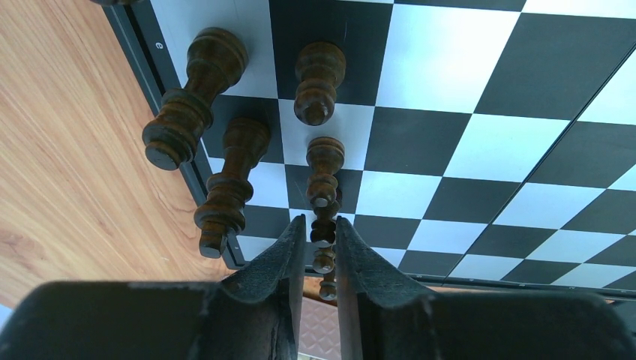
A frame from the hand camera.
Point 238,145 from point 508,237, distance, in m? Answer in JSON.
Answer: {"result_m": 0.154}
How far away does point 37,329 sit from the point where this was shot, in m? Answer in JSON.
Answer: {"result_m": 0.032}
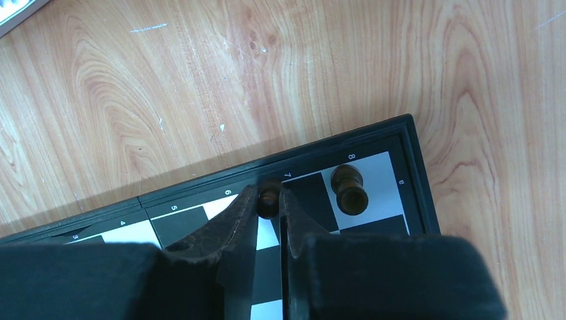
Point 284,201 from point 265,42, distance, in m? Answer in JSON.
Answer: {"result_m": 0.093}
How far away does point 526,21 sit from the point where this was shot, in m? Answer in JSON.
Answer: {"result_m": 0.143}
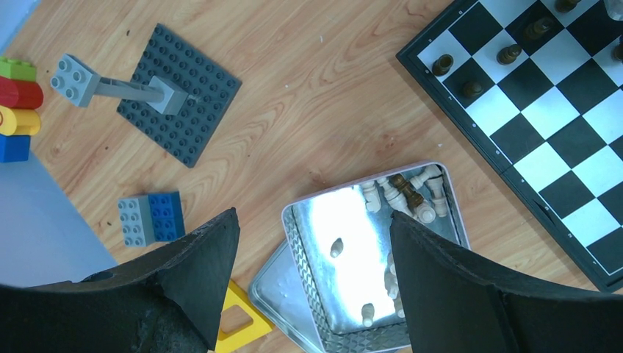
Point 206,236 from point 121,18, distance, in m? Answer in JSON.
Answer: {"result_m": 0.425}
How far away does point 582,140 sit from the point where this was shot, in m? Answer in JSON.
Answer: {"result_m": 0.294}
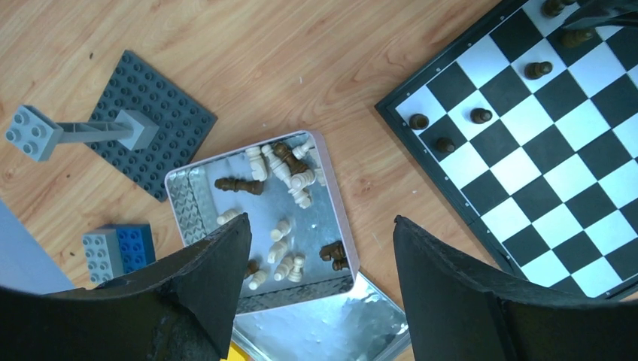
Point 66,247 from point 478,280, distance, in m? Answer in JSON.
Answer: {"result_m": 0.535}
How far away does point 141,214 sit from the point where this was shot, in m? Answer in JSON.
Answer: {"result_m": 0.414}
